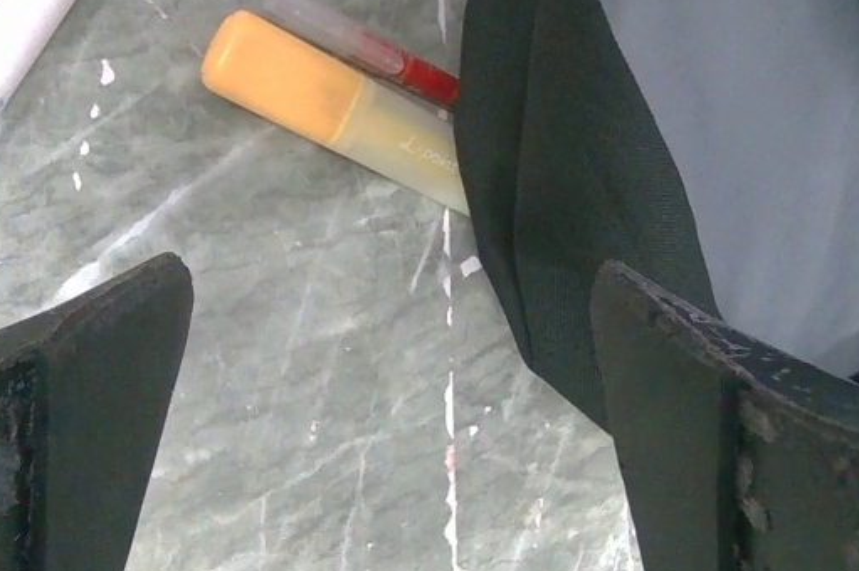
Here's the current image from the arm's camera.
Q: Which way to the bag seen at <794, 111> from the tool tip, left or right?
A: Right, that's it.
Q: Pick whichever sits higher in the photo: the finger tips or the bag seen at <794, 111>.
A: The bag seen at <794, 111> is higher in the photo.
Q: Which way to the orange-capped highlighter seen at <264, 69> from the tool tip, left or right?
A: Left, that's it.
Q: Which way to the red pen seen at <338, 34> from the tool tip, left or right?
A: Left, that's it.
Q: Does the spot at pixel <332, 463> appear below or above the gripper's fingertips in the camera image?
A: The spot at pixel <332, 463> appears below the gripper's fingertips in the camera image.
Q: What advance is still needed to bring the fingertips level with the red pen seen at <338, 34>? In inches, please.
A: Estimated 3.4 in.
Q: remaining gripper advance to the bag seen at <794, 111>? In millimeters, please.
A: Roughly 107 mm ahead of the tips.
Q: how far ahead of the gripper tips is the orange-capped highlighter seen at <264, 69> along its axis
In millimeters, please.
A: Approx. 65 mm.
